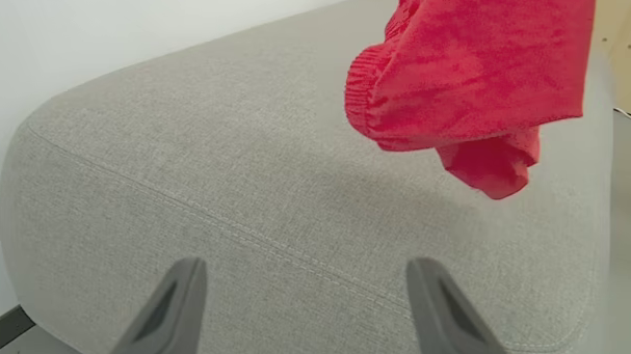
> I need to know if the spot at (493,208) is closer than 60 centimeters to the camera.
Yes
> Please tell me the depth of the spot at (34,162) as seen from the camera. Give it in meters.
It's roughly 0.430 meters from the lens.
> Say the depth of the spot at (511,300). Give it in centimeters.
I'd estimate 32.5 centimeters.
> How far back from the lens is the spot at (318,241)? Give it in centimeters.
Maybe 35.1 centimeters.
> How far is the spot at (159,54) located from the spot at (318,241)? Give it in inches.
They're about 15.8 inches apart.
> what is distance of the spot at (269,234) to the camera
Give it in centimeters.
Somewhere near 35.7 centimeters.
